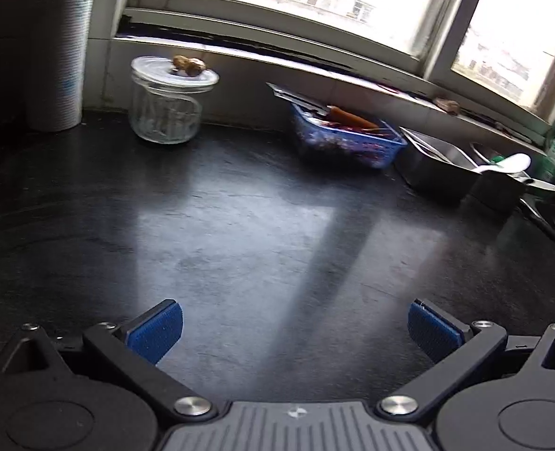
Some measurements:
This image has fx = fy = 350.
The surface at (512, 220) and the steel bowl at (502, 186): which of them is farther from the lens?
Answer:
surface at (512, 220)
Kindly provide the distance between the steel bowl at (502, 186) and the surface at (529, 366). In centimeters, please. Digits only.
Answer:
55.7
The surface at (84, 71) — depth? In centimeters, please. Digits only.
Answer:
37.9
How far off is the surface at (313, 34) from whoever took this picture? In centimeters, please. Digits only.
Answer:
52.6
